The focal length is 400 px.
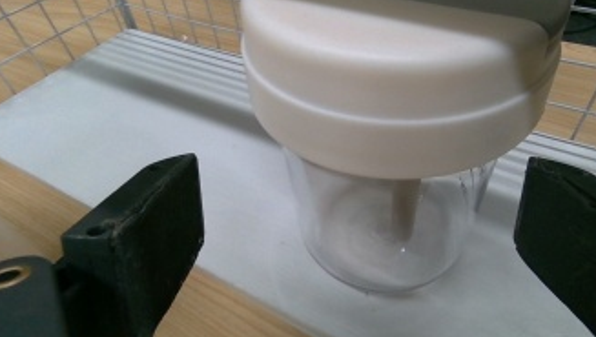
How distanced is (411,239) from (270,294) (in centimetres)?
7.2

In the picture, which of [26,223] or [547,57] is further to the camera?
[26,223]

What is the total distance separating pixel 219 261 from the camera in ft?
0.60

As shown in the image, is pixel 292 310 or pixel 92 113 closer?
pixel 292 310

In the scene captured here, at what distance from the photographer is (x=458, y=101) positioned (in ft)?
0.26

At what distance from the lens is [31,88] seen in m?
0.31

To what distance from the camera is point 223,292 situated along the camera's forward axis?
7.48 inches

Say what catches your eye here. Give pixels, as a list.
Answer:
- lidded clear jar (401, 128)

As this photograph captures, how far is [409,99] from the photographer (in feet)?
0.26

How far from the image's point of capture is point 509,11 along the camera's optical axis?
0.08 m

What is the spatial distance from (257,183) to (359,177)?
0.385ft

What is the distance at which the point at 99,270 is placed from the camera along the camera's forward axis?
2.61 inches

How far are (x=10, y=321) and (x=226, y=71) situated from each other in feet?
0.82

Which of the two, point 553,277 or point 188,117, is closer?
point 553,277

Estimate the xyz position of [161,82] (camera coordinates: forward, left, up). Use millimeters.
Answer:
(291, 97, 62)

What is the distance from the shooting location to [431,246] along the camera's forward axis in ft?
0.43

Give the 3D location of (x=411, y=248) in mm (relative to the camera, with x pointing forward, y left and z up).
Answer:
(129, -38, -27)

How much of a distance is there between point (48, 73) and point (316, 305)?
31.8cm
